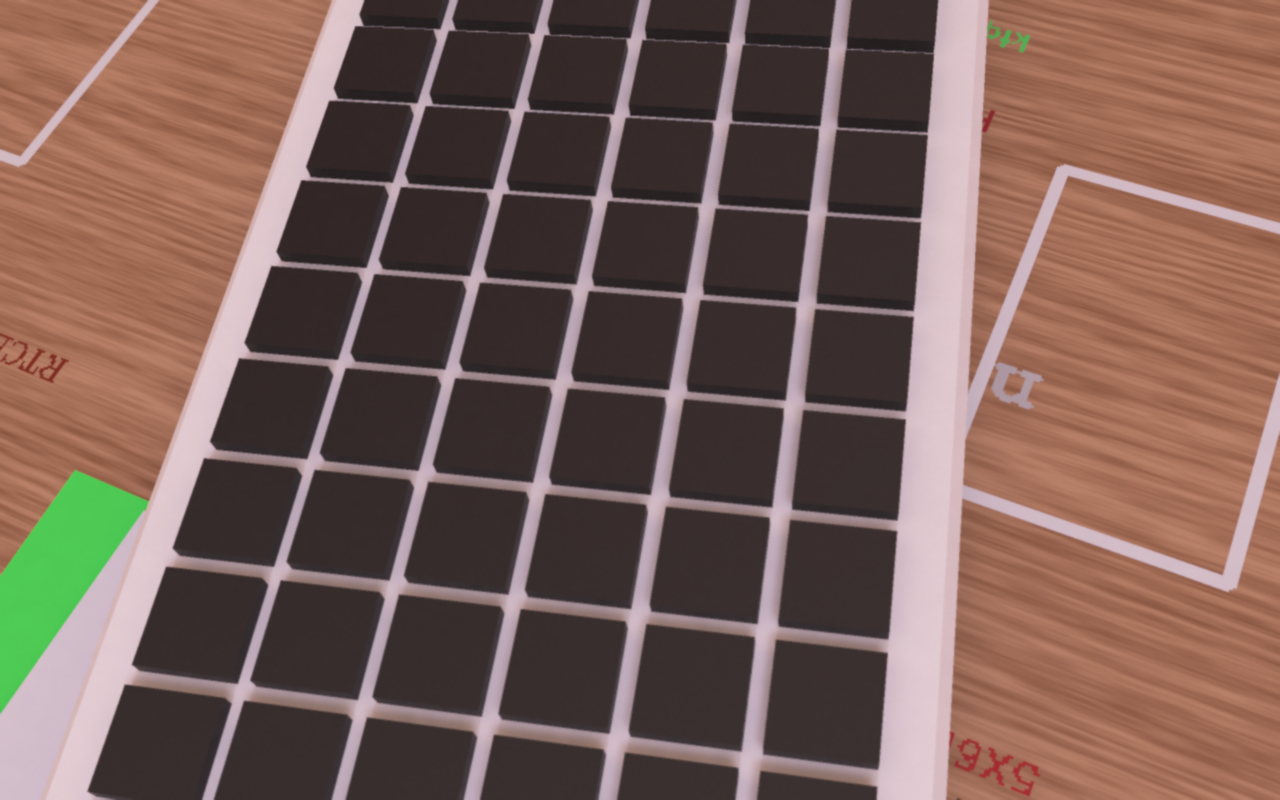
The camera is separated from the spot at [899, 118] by 0.24 m.
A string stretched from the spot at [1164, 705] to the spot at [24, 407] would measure 0.20 m.
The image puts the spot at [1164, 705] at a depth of 0.21 m.
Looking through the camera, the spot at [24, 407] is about 0.25 m away.
